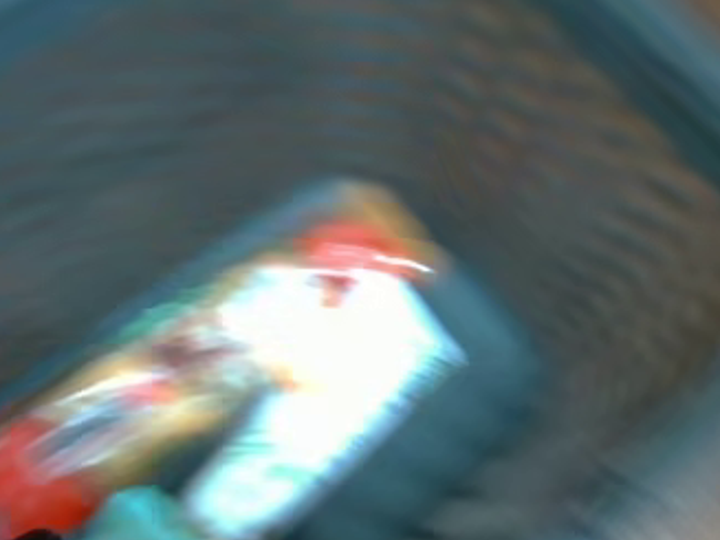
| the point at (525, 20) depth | 32.3 cm |
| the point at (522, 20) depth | 32.4 cm |
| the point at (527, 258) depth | 42.9 cm |
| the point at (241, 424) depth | 43.3 cm |
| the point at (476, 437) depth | 45.5 cm |
